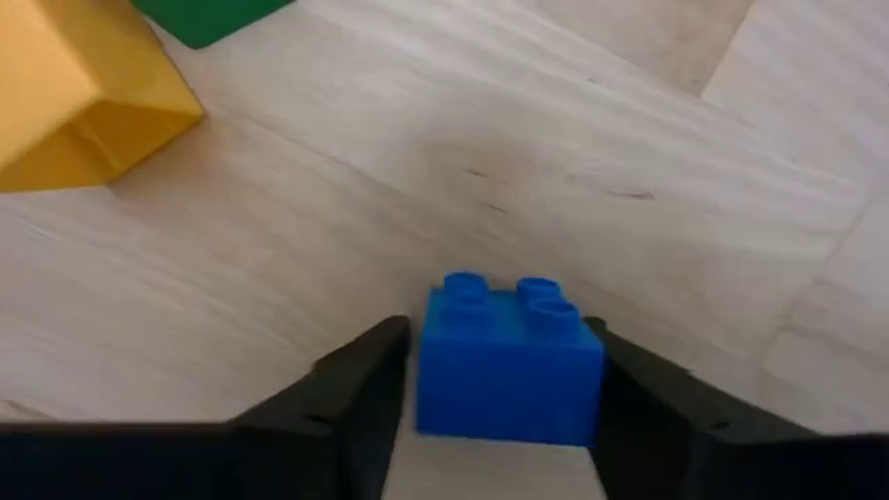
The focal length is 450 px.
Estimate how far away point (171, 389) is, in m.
0.108
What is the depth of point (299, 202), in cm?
9.8
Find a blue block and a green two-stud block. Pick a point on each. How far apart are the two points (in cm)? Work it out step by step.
Blue block: pixel (510, 349), depth: about 7.4 cm
Green two-stud block: pixel (199, 21), depth: about 8.5 cm
Offset across the image: about 8.3 cm
Depth offset = 8.5 - 7.4 = 1.1 cm
Total distance = sqrt(offset across the image^2 + depth offset^2) = sqrt(8.3^2 + 1.1^2) = 8.4 cm
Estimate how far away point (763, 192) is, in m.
0.096
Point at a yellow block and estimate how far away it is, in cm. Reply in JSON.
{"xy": [97, 99], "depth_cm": 6.9}
